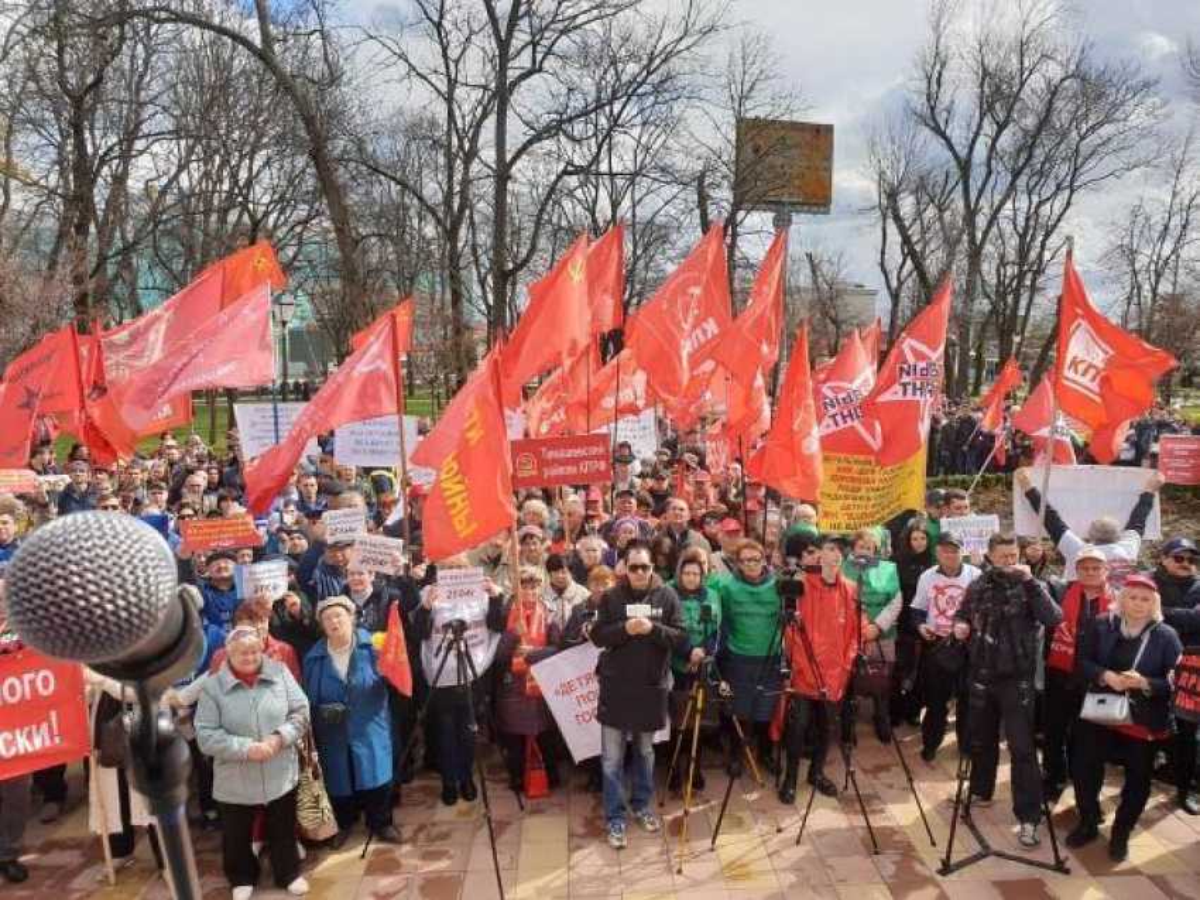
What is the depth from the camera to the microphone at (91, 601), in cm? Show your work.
Edges: (6, 601), (201, 601)
True size across the line of sight ≈ 26.3 cm
Apparent size = 201 - 6 = 195 px
Focal length ≈ 870 px
Depth = focal length × true size / apparent size = 870 × 26.3 / 195 = 117.3 cm
